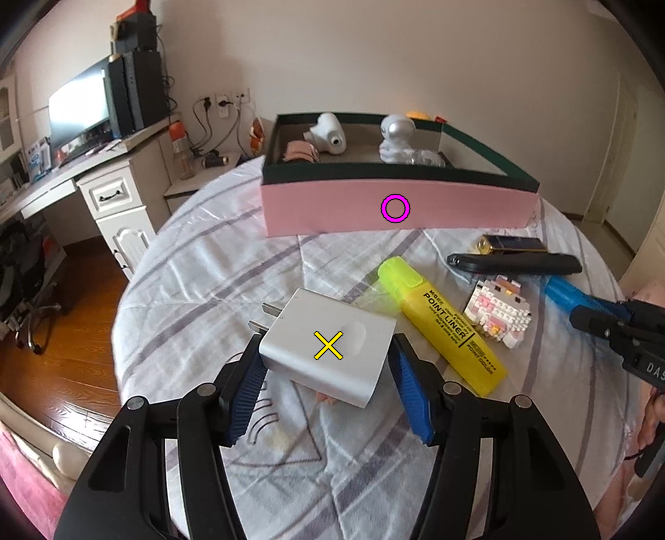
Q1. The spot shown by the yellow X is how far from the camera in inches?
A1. 3.8

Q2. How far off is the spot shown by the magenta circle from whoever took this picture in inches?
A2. 7.6

